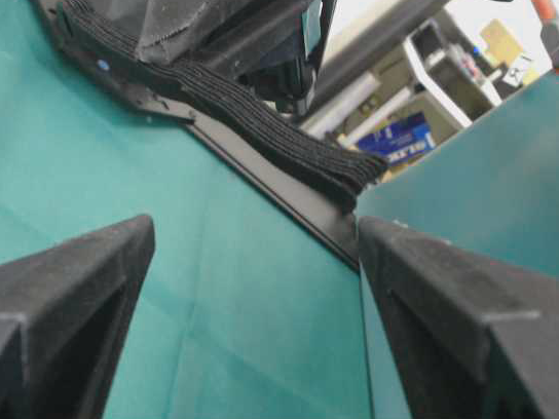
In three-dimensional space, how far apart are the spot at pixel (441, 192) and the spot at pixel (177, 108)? The estimated distance from the spot at pixel (177, 108) to the spot at pixel (441, 192) is 339 millimeters.
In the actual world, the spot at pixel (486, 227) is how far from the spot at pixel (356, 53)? As the crow flies, the spot at pixel (486, 227) to the spot at pixel (356, 53) is 2115 millimeters.
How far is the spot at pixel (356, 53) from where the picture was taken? The depth of the spot at pixel (356, 53) is 2717 millimeters.
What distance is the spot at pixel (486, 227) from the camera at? The spot at pixel (486, 227) appears at a camera distance of 709 millimeters.
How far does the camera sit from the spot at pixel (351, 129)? Looking through the camera, the spot at pixel (351, 129) is about 2942 millimeters away.
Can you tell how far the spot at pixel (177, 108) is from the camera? The range from the camera to the spot at pixel (177, 108) is 669 millimeters.
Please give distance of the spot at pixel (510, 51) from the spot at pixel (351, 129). The actual distance between the spot at pixel (510, 51) and the spot at pixel (351, 129) is close to 782 millimeters.
